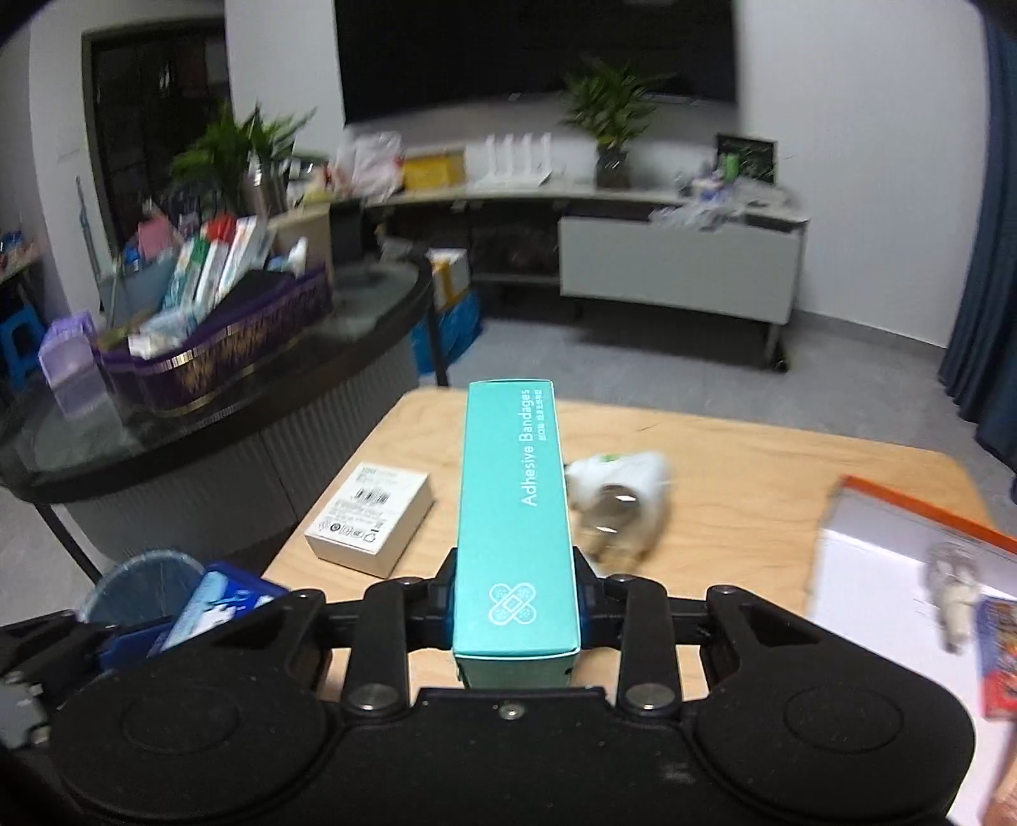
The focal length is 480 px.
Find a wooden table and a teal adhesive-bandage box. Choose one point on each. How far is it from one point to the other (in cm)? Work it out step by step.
Wooden table: at (763, 483), depth ≈ 32.9 cm
Teal adhesive-bandage box: at (512, 483), depth ≈ 12.6 cm
Difference in the image plane ≈ 19.5 cm
Depth difference = 32.9 - 12.6 = 20.3 cm
Straight-line distance = √(difference in the image plane² + depth difference²) = √(19.5² + 20.3²) = 28.1 cm
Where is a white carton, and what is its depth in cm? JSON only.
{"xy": [372, 515], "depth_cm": 29.6}
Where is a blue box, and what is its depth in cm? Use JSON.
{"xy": [213, 601], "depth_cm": 14.1}
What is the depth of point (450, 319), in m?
1.266
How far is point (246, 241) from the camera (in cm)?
48.9
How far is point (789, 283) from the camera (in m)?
0.972
